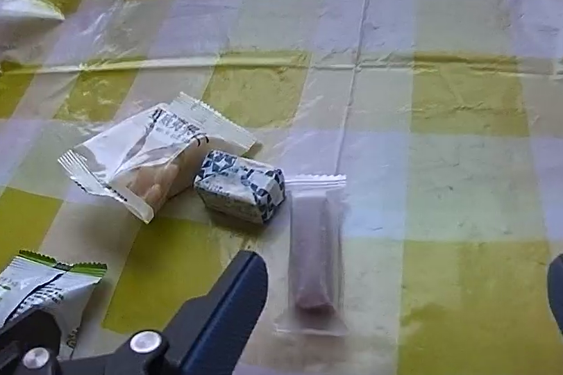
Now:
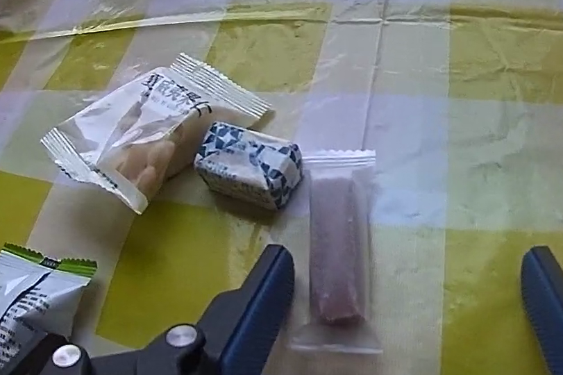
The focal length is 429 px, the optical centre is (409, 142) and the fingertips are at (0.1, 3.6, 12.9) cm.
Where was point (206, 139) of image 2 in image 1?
[204, 164]
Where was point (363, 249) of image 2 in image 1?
[334, 255]
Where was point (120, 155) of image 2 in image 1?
[129, 176]
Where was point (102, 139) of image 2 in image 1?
[112, 161]
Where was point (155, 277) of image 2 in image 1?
[154, 279]
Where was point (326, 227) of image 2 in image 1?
[304, 235]
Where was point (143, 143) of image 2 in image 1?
[150, 166]
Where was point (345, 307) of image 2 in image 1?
[318, 298]
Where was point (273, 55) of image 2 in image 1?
[261, 96]
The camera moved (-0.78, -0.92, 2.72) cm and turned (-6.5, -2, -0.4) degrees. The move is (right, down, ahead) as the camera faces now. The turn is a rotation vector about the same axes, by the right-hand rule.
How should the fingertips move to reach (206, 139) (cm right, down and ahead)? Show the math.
Match in image 1: (204, 164)
Lens distortion: significant, but it mostly cancels in the depth
With the camera's turn undone = (204, 164) rotated by (6.5, 2, 0.4) degrees = (222, 114)
Parallax in y = 114 - 139 = -25 px
Pixels from centre = 114 - 142 = -28 px
Depth = (focal length * move down - pixels from centre * move ahead) / parallax = (429 * (-0.92) - (-28) * 2.72) / (-25) = (-394.68 - (-76.16)) / (-25) = -318.52 / (-25) = 12.7 cm
Right of the camera ~ -6.5 cm
Down from the camera ~ -0.1 cm
Offset = (right, down, depth) - fingertips = (-6.5, -0.1, 12.7) - (0.1, 3.6, 12.9) = (-6.6, -3.7, -0.2) cm
Between the fingers? no
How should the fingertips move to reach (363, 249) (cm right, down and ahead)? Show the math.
Match in image 1: (334, 255)
Lens distortion: small
With the camera's turn undone = (334, 255) rotated by (6.5, 2, 0.4) degrees = (350, 203)
Parallax in y = 203 - 249 = -46 px
Pixels from centre = 203 - 142 = 61 px
Depth = (focal length * move down - pixels from centre * move ahead) / parallax = (429 * (-0.92) - 61 * 2.72) / (-46) = (-394.68 - 165.92) / (-46) = -560.6 / (-46) = 12.2 cm
Right of the camera = (x - centre x) * depth / focal length = (363 - 409) * 12.2 / 429 = -1.3 cm
Down from the camera = (y - centre y) * depth / focal length = (249 - 142) * 12.2 / 429 = 3.0 cm
Offset = (right, down, depth) - fingertips = (-1.3, 3.0, 12.2) - (0.1, 3.6, 12.9) = (-1.4, -0.6, -0.7) cm
Between the fingers? yes
